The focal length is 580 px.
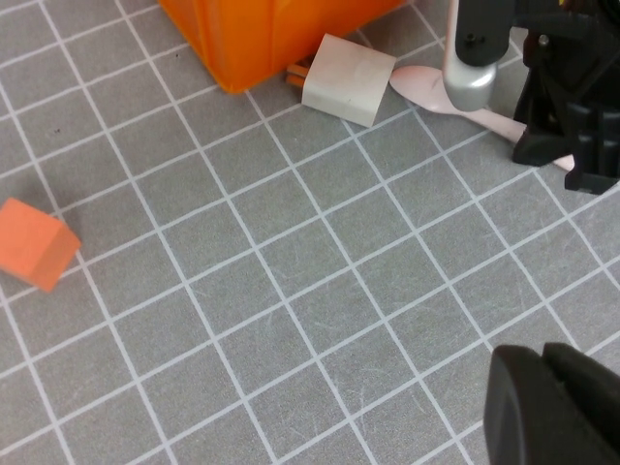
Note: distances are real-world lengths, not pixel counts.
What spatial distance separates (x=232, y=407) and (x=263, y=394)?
0.063ft

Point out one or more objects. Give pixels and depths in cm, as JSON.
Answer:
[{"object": "spoon", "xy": [426, 85], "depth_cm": 42.8}]

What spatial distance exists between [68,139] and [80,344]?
0.140 meters

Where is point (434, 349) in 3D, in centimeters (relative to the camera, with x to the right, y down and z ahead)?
(8.0, 6.7, 36.6)

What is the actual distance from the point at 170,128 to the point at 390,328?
0.661 ft

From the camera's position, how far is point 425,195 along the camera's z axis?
404 millimetres

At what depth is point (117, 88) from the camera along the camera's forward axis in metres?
0.412

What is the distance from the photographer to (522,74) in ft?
1.463

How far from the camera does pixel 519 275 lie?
15.18 inches

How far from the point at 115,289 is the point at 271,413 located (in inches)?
4.80

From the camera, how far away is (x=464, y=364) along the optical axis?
36.4 centimetres

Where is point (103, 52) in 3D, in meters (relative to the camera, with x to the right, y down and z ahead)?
(-0.145, -0.135, 0.421)

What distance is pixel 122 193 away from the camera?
385mm

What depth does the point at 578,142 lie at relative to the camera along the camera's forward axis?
32.0 cm

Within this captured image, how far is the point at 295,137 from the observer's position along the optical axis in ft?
1.342

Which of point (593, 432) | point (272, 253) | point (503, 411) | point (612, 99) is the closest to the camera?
point (593, 432)

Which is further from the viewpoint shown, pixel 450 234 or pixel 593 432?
pixel 450 234

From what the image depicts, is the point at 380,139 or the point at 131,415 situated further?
the point at 380,139
